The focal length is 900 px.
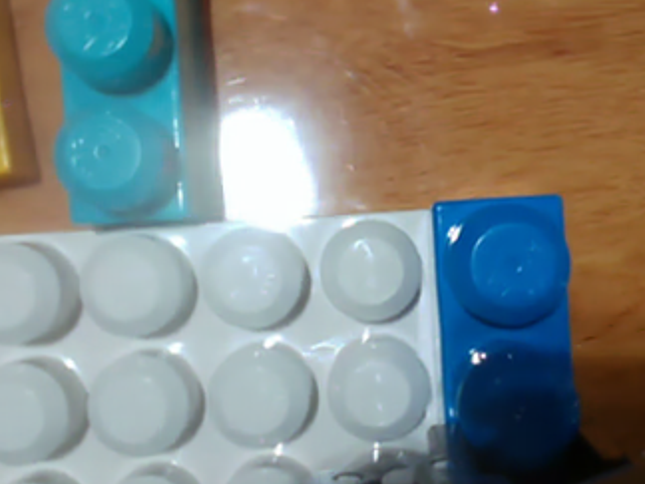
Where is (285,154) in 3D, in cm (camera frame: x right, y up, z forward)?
(-1.1, 2.7, 27.4)

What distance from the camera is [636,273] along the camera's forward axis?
266 mm

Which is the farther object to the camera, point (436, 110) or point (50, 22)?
point (436, 110)

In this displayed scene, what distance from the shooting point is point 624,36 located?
0.269m

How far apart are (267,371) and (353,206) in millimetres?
82

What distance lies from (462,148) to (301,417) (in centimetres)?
10.7

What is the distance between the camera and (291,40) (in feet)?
0.904

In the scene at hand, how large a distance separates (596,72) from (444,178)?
56 mm

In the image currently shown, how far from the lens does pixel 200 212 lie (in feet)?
0.816

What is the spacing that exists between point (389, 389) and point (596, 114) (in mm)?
121

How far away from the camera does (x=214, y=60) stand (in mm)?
277

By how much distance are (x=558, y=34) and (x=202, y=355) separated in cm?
14.6

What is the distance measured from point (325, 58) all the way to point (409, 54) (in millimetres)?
26

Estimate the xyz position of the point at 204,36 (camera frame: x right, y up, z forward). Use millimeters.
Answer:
(-36, 63, 277)

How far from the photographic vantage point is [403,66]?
0.273 meters

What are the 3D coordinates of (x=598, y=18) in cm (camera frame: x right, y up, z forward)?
(8.4, 6.8, 27.0)

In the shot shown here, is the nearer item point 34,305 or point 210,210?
point 34,305

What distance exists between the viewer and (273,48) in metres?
0.276

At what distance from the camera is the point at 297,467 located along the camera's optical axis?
0.207 metres

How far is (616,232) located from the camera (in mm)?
267

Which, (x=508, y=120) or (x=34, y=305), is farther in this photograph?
(x=508, y=120)
